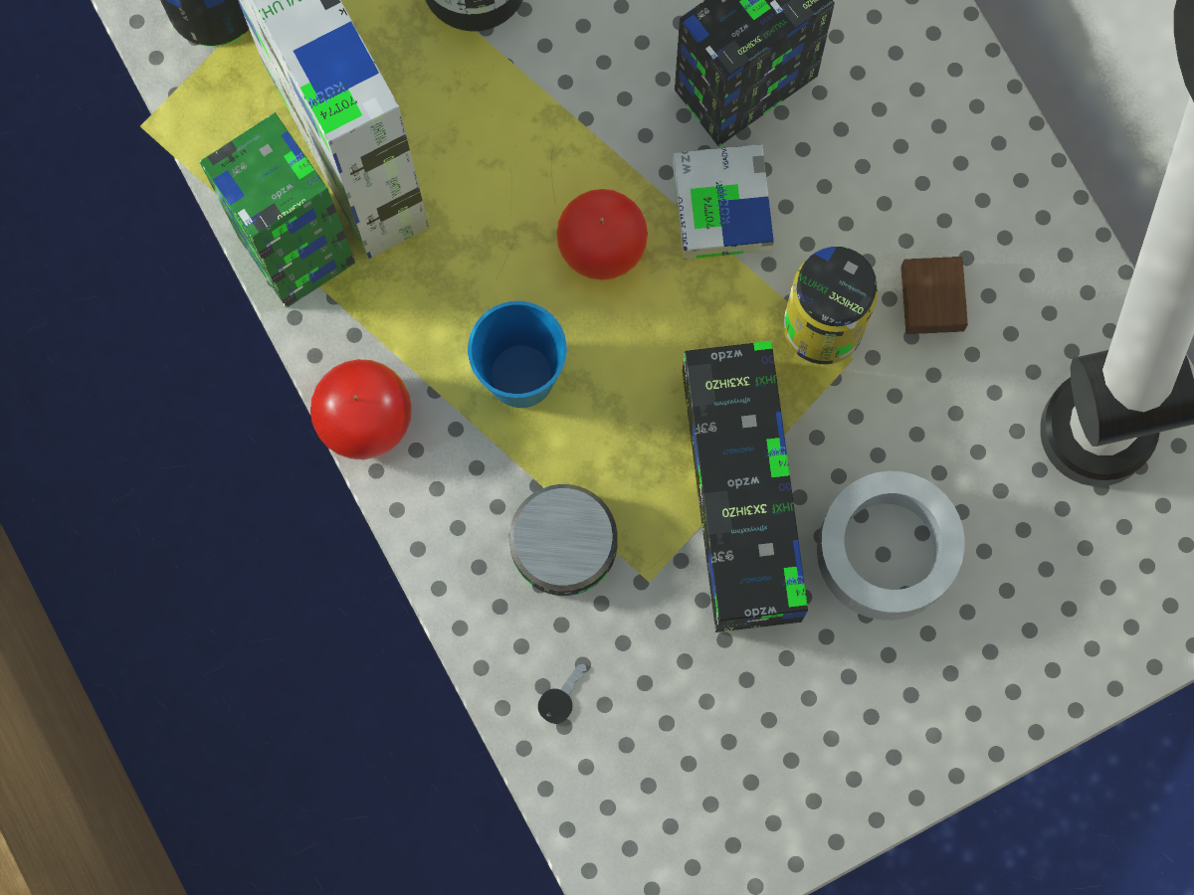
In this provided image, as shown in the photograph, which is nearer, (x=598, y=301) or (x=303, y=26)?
(x=303, y=26)

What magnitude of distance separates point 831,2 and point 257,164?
1.482ft

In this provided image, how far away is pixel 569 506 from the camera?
204.5 centimetres

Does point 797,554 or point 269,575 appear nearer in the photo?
point 797,554

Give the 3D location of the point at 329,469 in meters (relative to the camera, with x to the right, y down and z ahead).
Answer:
(-0.276, 0.023, 2.698)

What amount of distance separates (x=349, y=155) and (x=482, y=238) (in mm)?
274

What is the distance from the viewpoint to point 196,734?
8.682ft

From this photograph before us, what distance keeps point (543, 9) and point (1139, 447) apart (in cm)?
60.4

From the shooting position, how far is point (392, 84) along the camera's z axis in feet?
7.050

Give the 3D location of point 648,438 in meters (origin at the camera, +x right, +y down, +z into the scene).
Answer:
(0.041, -0.008, 2.091)

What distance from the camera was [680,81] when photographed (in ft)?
6.919

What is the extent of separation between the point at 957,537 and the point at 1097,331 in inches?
8.68

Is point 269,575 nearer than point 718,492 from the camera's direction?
No

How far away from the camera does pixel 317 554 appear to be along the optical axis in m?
2.681

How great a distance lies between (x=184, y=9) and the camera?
6.788 feet

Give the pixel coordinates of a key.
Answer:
(559, 699)

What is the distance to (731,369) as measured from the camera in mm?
2027

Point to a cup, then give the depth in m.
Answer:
[517,352], 2.101 m

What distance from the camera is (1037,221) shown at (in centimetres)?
212.4
